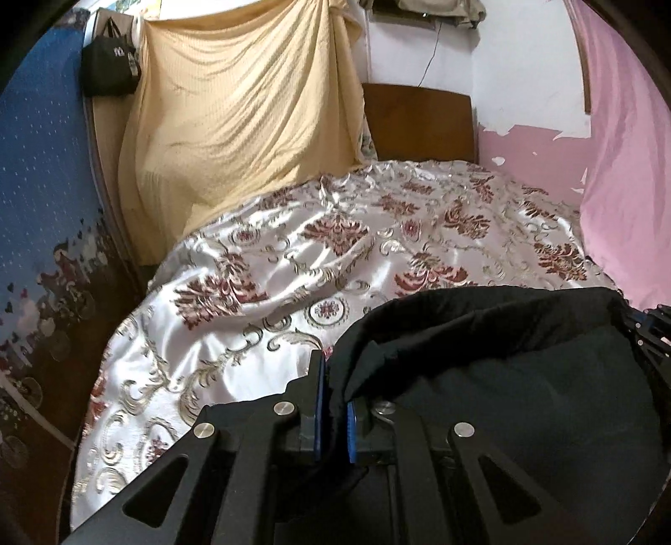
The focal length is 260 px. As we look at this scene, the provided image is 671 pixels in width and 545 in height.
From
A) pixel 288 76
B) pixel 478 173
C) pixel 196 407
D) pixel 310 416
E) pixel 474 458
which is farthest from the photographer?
pixel 478 173

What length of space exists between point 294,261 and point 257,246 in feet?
0.295

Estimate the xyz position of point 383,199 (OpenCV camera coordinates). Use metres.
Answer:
(0.172, -0.307, 0.809)

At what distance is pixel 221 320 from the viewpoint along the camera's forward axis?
325 mm

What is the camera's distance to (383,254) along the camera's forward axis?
493mm

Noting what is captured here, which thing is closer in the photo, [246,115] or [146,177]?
[146,177]

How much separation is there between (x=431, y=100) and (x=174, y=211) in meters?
1.472

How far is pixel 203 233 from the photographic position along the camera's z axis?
0.478 metres

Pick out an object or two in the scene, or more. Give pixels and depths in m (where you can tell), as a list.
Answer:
- blue patterned panel (38, 210)
- wooden headboard (420, 122): 1.198 m
- yellow cloth (235, 105): 0.819 m
- bed (336, 252): 0.487 m
- large black garment (503, 369)

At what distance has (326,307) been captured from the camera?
0.376 m

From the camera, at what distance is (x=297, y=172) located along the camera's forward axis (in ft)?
2.872

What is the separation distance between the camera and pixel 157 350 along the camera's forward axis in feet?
0.937

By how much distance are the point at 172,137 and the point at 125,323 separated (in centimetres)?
84.6

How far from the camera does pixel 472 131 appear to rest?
122.6 cm

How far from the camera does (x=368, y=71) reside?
107.9 cm

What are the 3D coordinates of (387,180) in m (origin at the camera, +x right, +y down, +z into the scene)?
(0.246, -0.492, 1.044)

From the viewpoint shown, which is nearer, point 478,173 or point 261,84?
point 261,84

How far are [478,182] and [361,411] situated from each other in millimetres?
1124
